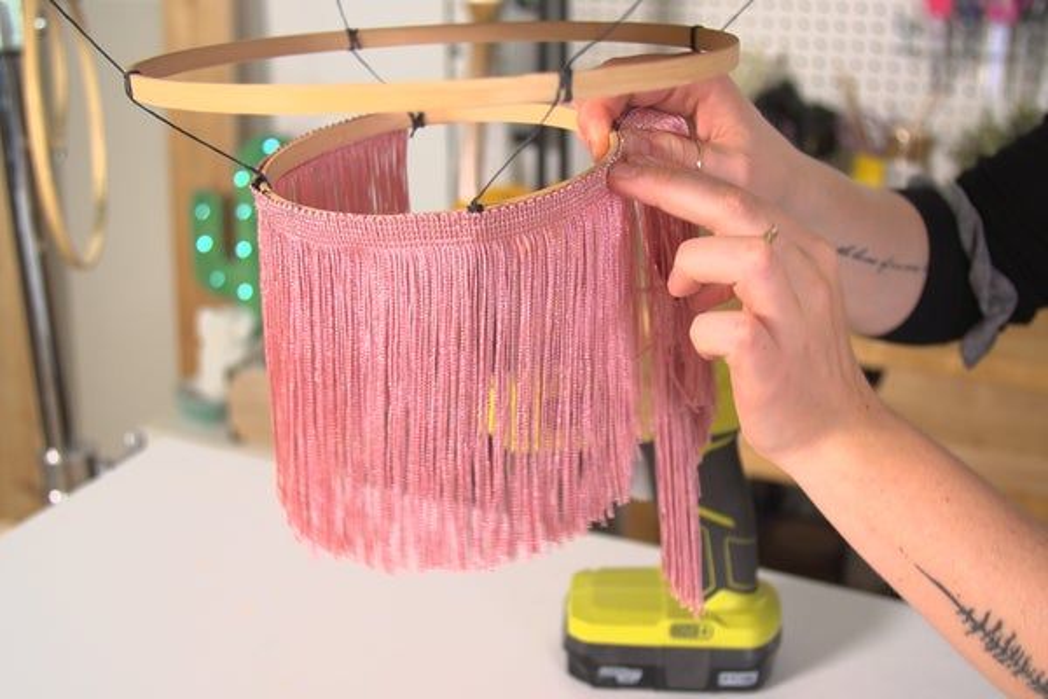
**Quick one: depth of the wooden embroidery hoop at x=430, y=95?
(A) 136 cm
(B) 42 cm
(C) 247 cm
(D) 75 cm**
(D)

**Depth comparison between the point at x=514, y=425 and the point at x=165, y=579: which is farther?
(A) the point at x=165, y=579
(B) the point at x=514, y=425**
(A)

**Find the depth of the pink fringe trim.
(A) 167 cm
(B) 40 cm
(C) 82 cm**
(C)

**the depth at the point at x=877, y=477?
(A) 86 cm
(B) 413 cm
(C) 39 cm
(D) 188 cm**
(A)

